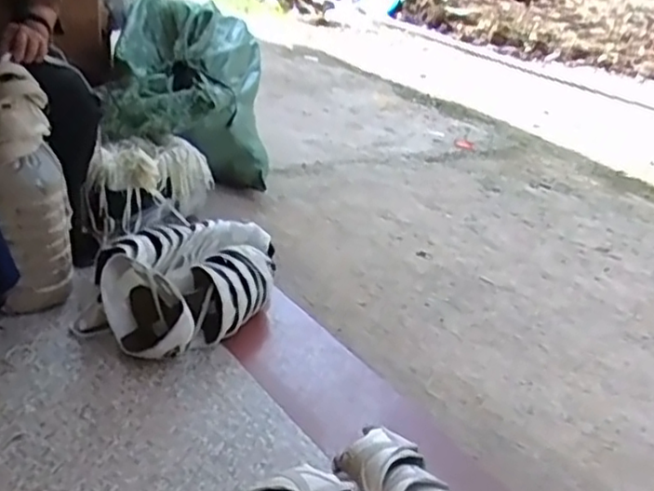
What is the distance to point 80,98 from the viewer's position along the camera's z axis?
1.440 meters

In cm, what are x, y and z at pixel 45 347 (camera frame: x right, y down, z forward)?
(-54.7, 19.7, 128.8)

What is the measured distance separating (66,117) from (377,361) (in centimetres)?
83.7

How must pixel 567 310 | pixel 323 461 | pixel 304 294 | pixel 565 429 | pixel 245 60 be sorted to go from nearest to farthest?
1. pixel 323 461
2. pixel 565 429
3. pixel 304 294
4. pixel 567 310
5. pixel 245 60

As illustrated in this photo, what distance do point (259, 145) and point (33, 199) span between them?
0.946 metres

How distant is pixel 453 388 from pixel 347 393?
0.240m

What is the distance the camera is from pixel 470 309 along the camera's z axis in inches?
67.93

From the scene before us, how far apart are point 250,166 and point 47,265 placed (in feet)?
2.859

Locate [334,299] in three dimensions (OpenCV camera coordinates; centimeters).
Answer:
(1.7, 12.9, 159.7)

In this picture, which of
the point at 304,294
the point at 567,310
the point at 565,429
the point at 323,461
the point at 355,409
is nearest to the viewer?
the point at 323,461

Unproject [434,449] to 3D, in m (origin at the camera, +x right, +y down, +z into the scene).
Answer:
(0.186, 0.352, 1.157)

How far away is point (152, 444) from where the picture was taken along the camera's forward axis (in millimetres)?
1105

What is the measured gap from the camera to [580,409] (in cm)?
145.0

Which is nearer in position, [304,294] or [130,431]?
[130,431]

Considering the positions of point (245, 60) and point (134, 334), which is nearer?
point (134, 334)

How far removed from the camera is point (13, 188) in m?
1.265

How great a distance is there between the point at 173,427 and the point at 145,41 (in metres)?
1.565

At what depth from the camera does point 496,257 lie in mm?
2138

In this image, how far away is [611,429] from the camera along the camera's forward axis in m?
1.431

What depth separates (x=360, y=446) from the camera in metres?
1.009

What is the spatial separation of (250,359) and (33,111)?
2.069ft

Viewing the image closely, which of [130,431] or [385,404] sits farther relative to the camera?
[385,404]

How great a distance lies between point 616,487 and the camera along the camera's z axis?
124.1 centimetres
